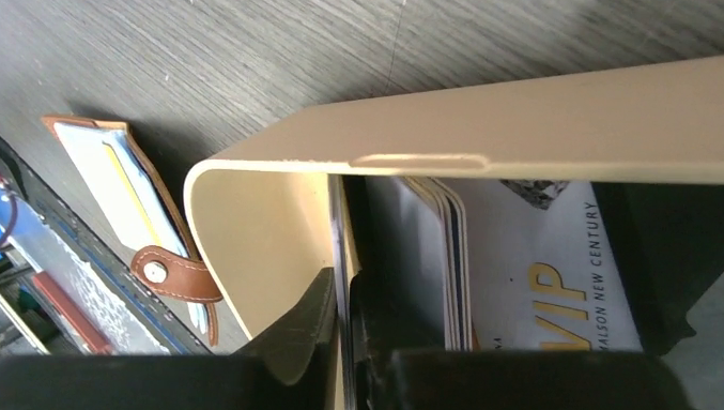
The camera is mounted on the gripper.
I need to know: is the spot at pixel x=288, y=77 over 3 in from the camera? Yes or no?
yes
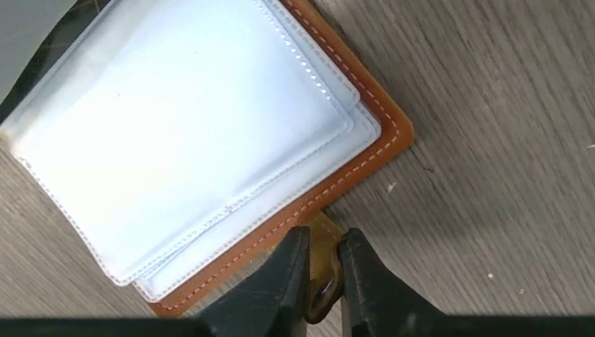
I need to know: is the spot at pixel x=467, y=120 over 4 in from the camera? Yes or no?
yes
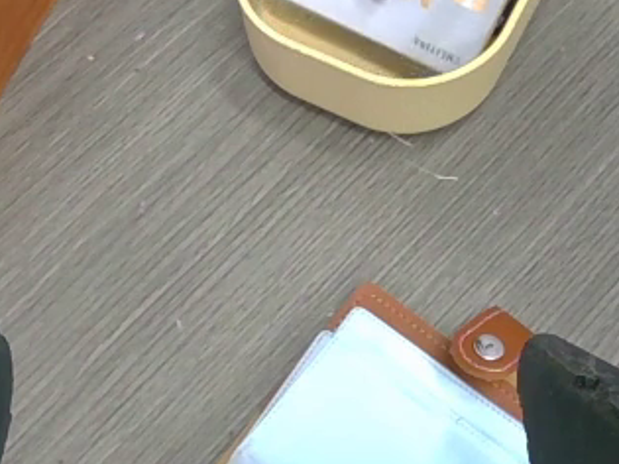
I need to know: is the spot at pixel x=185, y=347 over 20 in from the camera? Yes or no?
no
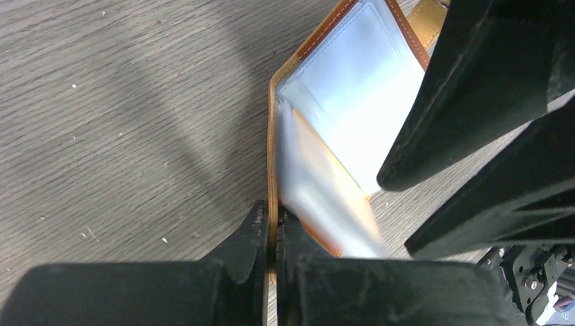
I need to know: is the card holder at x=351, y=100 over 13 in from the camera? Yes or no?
no
